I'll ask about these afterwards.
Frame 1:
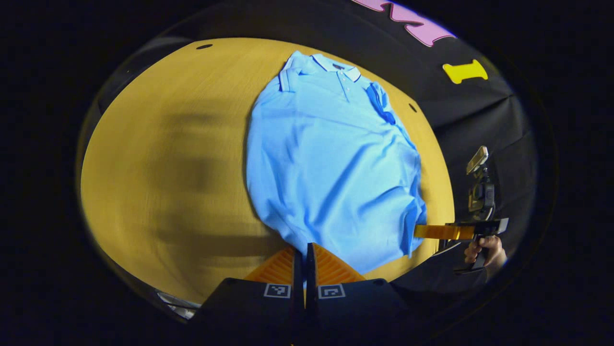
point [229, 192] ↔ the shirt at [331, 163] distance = 13.6 centimetres
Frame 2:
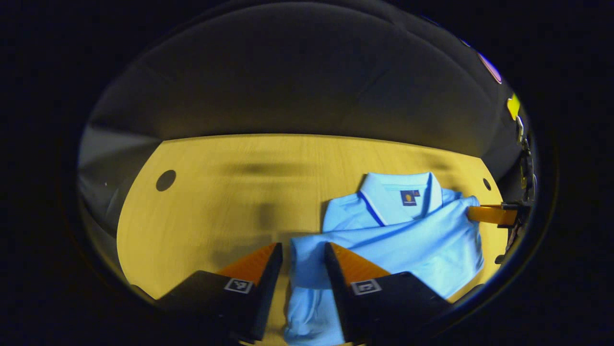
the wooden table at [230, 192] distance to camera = 21.0 centimetres
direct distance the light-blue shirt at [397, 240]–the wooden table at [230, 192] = 24.1 centimetres
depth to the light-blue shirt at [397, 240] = 14.6 centimetres
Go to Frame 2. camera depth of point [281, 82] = 16.8 centimetres
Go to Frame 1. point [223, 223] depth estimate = 13.2 centimetres
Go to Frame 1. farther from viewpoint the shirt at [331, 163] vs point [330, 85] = point [330, 85]
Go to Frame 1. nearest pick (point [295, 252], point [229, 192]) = point [295, 252]
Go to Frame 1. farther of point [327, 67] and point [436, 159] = point [436, 159]
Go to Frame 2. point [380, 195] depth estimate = 20.2 centimetres
